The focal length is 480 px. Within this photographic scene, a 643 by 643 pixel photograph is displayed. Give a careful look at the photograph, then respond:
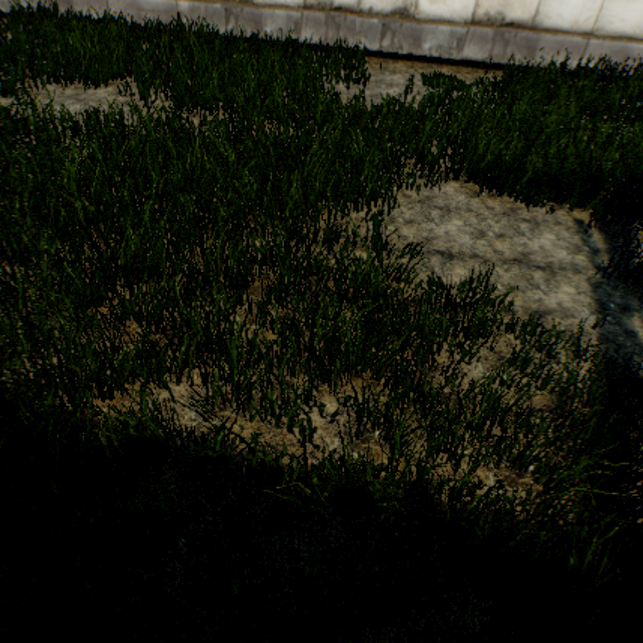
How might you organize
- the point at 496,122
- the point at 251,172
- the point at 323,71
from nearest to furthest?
the point at 251,172
the point at 496,122
the point at 323,71

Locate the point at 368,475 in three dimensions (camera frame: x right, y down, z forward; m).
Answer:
(0.25, 0.84, 2.69)

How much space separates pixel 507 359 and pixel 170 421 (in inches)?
104

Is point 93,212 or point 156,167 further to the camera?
point 156,167

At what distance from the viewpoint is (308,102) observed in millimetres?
7059

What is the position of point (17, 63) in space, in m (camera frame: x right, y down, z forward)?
(-5.46, -4.61, 8.10)

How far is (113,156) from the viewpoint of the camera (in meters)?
5.43

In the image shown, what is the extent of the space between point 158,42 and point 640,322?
35.1 feet

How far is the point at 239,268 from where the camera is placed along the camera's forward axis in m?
4.34

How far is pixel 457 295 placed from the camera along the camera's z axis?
14.0ft

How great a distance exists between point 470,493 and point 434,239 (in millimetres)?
3016

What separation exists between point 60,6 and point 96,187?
989 cm

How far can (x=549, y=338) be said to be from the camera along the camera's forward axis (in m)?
4.17

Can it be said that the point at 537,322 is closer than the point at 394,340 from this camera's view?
No

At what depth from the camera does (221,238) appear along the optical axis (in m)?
4.19

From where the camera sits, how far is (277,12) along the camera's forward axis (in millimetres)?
10816

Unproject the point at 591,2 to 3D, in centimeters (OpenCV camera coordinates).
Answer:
(539, -645, 995)

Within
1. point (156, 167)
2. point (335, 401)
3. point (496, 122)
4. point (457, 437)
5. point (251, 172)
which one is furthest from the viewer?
point (496, 122)

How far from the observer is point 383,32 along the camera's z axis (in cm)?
1077

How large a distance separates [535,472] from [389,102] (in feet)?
20.7

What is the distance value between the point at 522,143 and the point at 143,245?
5.28 meters

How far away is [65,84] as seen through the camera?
8146mm

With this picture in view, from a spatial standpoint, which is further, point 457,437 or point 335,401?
point 335,401
